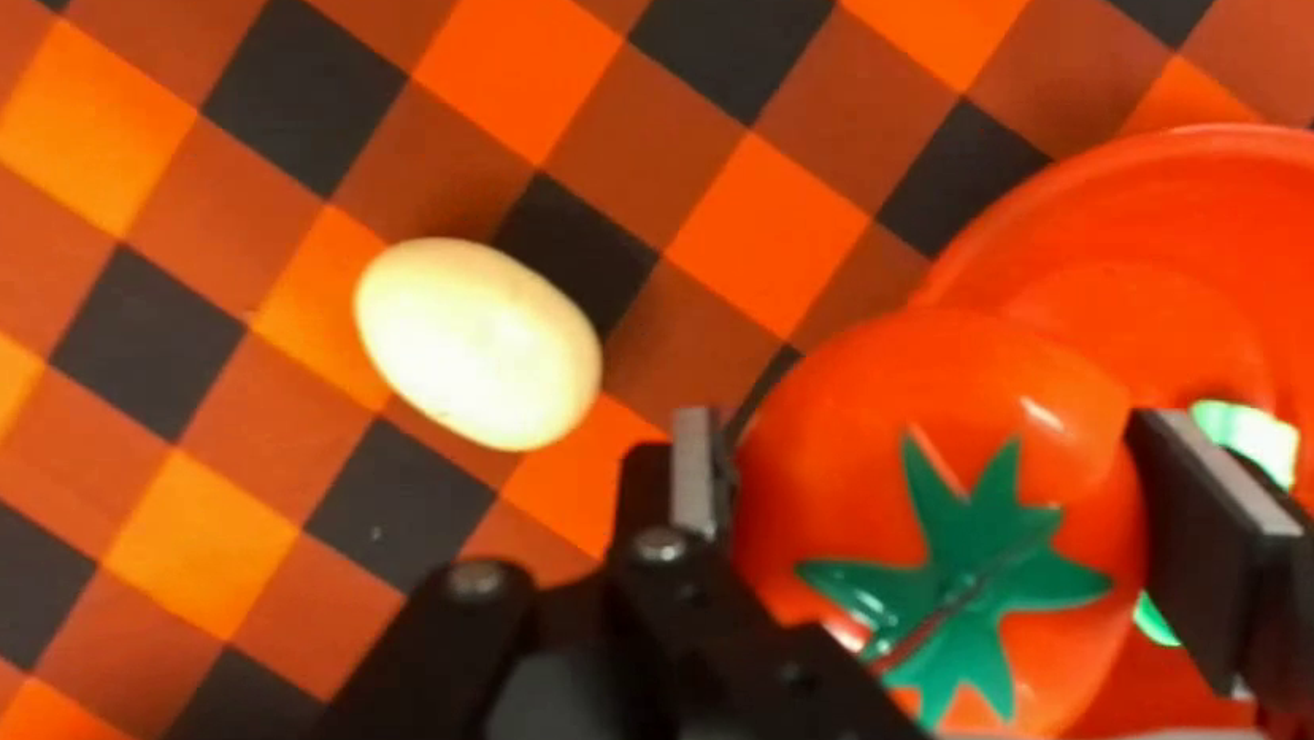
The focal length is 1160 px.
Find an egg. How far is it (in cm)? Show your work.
Pixel: (483, 342)
Endpoints: (367, 268), (585, 413)
Size in the image = sqrt((585 - 367)**2 + (413 - 268)**2) = 262 px
Physical size ~ 6.3 cm
Depth = focal length * physical size / size in the image = 1160 * 6.3 / 262 = 27.9 cm
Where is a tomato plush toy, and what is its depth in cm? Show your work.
Pixel: (940, 497)
Endpoints: (783, 380), (1129, 630)
Size in the image = sqrt((1129 - 783)**2 + (630 - 380)**2) = 427 px
Physical size ~ 5.5 cm
Depth = focal length * physical size / size in the image = 1160 * 5.5 / 427 = 14.9 cm
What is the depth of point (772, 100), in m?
0.303
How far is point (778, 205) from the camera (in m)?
0.307
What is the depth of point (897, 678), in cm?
14.3
